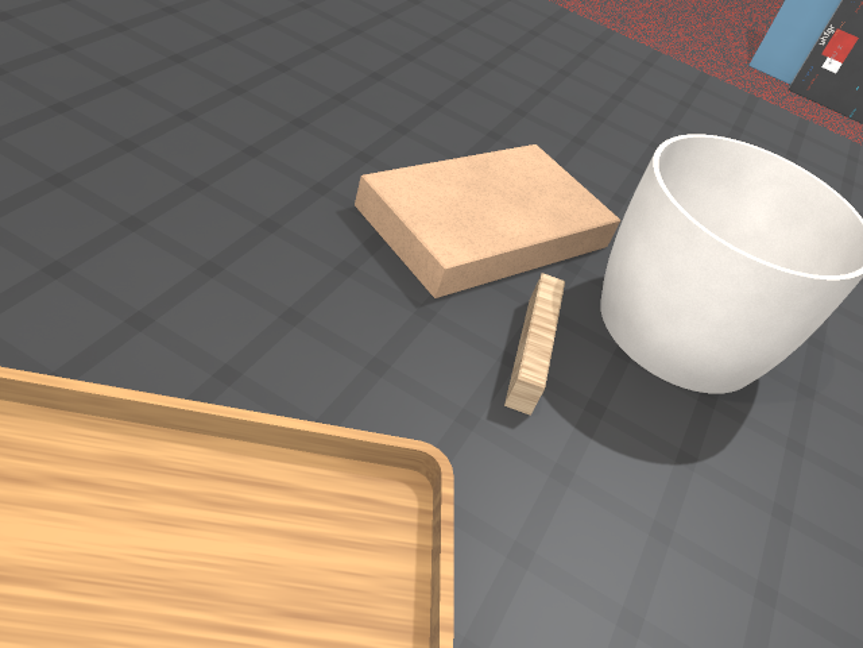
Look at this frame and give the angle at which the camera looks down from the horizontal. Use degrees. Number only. 42
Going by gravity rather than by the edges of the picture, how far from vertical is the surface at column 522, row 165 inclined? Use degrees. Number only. 90
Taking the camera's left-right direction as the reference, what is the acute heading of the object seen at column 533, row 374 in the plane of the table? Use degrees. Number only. 76
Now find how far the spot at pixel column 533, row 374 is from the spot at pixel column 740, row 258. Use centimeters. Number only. 8.8
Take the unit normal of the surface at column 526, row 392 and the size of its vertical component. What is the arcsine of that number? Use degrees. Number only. 0
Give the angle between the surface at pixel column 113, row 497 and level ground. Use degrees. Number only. 0
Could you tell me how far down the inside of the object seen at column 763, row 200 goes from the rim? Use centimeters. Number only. 7.2
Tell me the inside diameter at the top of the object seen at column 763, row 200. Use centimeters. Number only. 9.3
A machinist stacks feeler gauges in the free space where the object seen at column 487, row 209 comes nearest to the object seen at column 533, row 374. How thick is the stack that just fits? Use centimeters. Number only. 1.7
